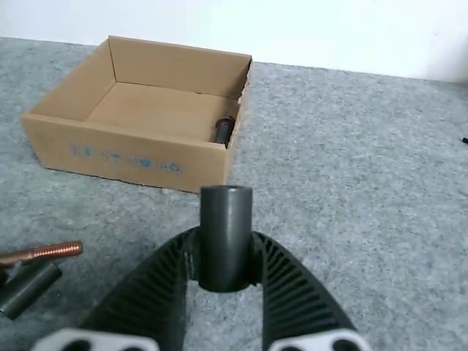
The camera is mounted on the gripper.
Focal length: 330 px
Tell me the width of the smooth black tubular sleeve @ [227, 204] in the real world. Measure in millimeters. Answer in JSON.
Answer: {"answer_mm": 19}
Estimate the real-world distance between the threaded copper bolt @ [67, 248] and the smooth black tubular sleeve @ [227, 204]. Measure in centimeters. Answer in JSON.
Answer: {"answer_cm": 14.9}
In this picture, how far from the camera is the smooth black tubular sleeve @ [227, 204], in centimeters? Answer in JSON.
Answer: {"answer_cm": 11.9}
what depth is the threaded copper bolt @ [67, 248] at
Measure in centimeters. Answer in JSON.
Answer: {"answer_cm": 21.5}
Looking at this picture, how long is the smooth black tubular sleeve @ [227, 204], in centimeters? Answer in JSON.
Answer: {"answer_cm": 3.8}
